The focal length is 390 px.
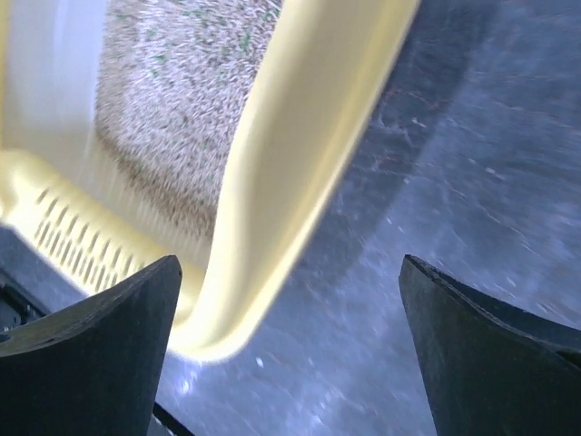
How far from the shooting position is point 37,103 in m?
0.335

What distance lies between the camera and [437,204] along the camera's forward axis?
281 mm

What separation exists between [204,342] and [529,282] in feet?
0.753

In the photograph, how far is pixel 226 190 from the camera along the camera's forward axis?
184 millimetres

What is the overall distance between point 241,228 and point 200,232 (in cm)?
18.4

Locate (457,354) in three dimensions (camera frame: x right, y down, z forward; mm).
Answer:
(42, 35, 98)

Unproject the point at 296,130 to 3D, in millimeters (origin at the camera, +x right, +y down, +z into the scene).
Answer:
(3, -41, 181)

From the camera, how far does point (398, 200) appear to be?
29.1 centimetres

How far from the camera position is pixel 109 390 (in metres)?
0.093

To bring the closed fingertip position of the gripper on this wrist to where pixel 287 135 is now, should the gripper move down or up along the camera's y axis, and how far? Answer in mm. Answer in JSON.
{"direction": "up", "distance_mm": 55}

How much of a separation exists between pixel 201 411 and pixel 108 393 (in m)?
0.390

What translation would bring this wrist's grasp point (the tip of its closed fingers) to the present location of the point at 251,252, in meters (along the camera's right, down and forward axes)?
(-0.021, 0.001, 0.068)

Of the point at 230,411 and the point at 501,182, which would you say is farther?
the point at 230,411

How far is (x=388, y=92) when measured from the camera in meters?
0.275

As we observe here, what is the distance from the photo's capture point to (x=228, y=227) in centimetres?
19.9

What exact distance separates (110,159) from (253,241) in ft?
0.815

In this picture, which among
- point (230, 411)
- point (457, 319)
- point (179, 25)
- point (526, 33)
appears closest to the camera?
point (457, 319)

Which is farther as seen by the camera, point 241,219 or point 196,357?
point 196,357

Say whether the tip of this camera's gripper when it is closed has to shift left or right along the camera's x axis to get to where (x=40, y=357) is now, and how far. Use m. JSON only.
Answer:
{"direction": "left", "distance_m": 0.043}

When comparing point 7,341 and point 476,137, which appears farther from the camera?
point 476,137

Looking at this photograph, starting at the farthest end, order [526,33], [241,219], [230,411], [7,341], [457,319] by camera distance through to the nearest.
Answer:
1. [230,411]
2. [526,33]
3. [241,219]
4. [457,319]
5. [7,341]

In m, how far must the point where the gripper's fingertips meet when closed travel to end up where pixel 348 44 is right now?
0.101

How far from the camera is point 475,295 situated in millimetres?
102

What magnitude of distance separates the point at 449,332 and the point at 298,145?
0.116 meters

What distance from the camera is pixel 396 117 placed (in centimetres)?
27.7

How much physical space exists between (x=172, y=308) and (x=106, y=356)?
0.050 m

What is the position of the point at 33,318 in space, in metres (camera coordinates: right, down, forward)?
(-0.338, 0.132, 0.512)
